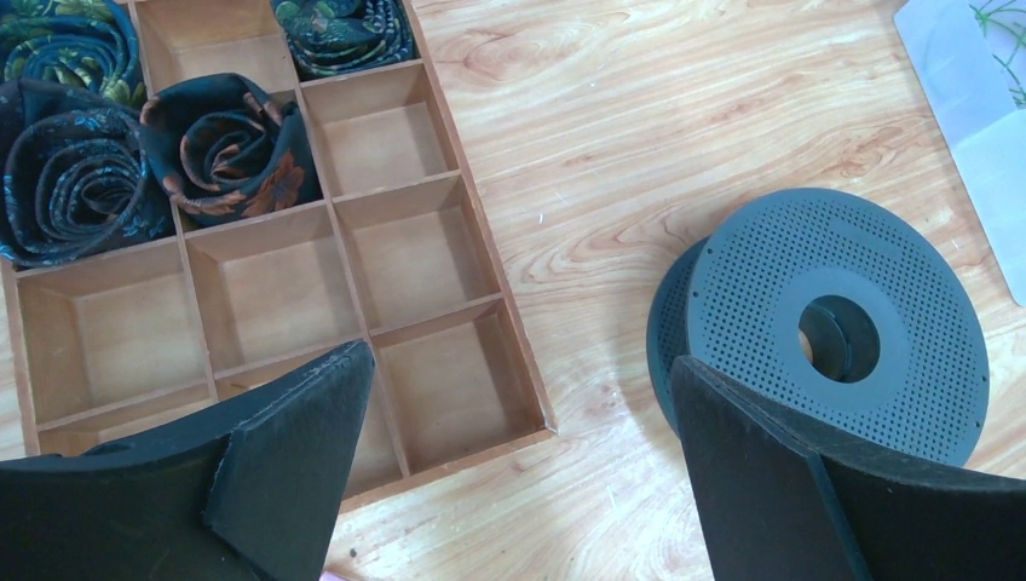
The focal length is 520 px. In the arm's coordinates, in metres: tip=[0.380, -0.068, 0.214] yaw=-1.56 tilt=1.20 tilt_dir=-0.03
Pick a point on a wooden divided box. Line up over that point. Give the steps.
Wooden divided box: pixel (161, 326)
Going straight down, the gripper lands at: (488, 420)
Error right in the image ≈ -0.206 m
Error up in the image ≈ 0.048 m
Image right, in the arm's axes = (cos(yaw), sin(yaw)) = (cos(-1.56), sin(-1.56)) = (0.011, -1.000)
Image up, in the arm's axes = (-sin(yaw), cos(yaw)) = (1.000, 0.011)
Move = error right × image right + error up × image up = -0.206 × (0.011, -1.000) + 0.048 × (1.000, 0.011) = (0.046, 0.207) m
Goal = tip + move = (0.380, -0.068) + (0.046, 0.207) = (0.426, 0.139) m
Length of the move = √(0.046² + 0.207²) = 0.212 m
Lined up before moving (within 0.02 m)? 0.212 ≥ 0.02, so no
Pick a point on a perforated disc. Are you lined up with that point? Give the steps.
Perforated disc: pixel (817, 265)
Going straight down, the gripper lands at: (488, 420)
Error right in the image ≈ 0.199 m
Error up in the image ≈ 0.096 m
Image right, in the arm's axes = (cos(yaw), sin(yaw)) = (cos(-1.56), sin(-1.56)) = (0.011, -1.000)
Image up, in the arm's axes = (-sin(yaw), cos(yaw)) = (1.000, 0.011)
Move = error right × image right + error up × image up = 0.199 × (0.011, -1.000) + 0.096 × (1.000, 0.011) = (0.098, -0.198) m
Goal = tip + move = (0.380, -0.068) + (0.098, -0.198) = (0.478, -0.266) m
Length of the move = √(0.098² + (-0.198)²) = 0.221 m
Lined up (within 0.02 m)? 0.221 ≥ 0.02, so no
